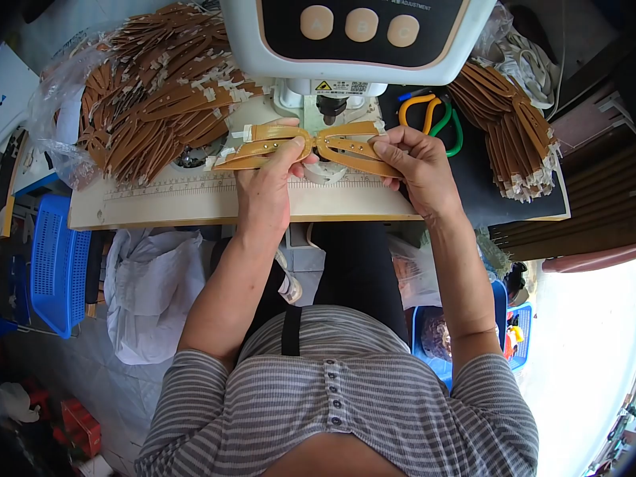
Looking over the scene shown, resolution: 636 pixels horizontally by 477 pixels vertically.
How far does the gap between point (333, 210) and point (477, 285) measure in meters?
0.207

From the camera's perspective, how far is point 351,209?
0.292m

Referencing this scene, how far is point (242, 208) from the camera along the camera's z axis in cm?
22.6

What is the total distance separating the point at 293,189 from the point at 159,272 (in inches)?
13.35

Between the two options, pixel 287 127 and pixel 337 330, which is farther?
pixel 337 330

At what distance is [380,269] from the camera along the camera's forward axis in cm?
49.0

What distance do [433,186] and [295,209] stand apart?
158mm

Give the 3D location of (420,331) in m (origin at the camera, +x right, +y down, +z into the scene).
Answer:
(0.424, 0.389, 0.904)

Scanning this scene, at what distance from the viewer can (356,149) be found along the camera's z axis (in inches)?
9.82

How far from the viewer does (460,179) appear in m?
0.304

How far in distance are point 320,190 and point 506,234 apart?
982 mm

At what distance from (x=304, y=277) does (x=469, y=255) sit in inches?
32.41

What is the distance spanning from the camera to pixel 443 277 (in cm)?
28.6

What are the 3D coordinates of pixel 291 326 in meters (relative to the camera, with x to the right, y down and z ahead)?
(-0.040, 0.134, 0.355)

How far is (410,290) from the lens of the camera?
0.836 metres

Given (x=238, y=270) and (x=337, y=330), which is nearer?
(x=238, y=270)

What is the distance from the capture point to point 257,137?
0.753 feet

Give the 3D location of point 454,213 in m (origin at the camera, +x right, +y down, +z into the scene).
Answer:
(0.144, -0.026, 0.228)

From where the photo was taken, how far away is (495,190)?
0.954 ft

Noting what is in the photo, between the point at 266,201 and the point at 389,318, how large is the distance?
36.1 cm
